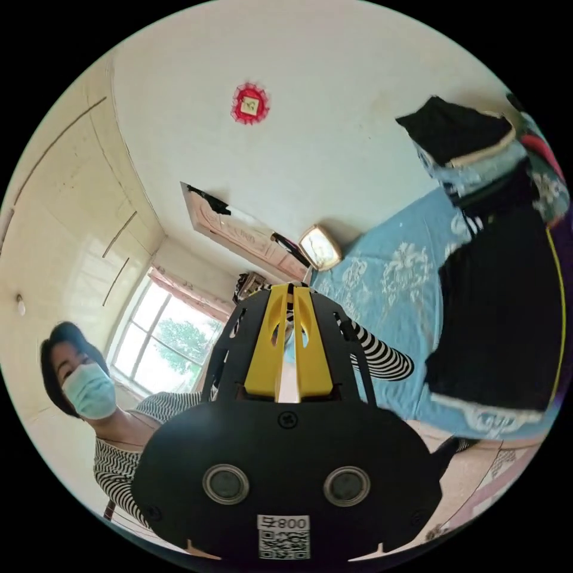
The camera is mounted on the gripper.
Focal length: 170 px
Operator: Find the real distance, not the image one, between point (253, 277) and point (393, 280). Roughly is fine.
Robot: Roughly 261 cm.
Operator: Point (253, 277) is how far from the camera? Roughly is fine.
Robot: Roughly 309 cm.
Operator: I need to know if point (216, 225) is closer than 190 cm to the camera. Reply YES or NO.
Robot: NO.
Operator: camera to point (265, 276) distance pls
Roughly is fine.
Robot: Roughly 312 cm.
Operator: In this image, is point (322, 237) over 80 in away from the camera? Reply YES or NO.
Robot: NO.
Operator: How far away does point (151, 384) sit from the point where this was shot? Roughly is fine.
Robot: Roughly 295 cm.
